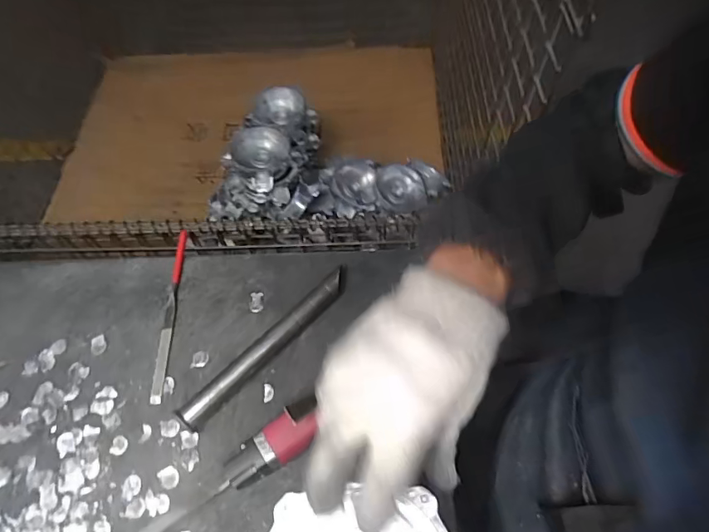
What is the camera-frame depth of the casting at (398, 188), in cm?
111.9
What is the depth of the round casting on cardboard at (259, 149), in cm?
99.1
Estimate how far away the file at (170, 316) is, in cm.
44.2
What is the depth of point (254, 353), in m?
0.404
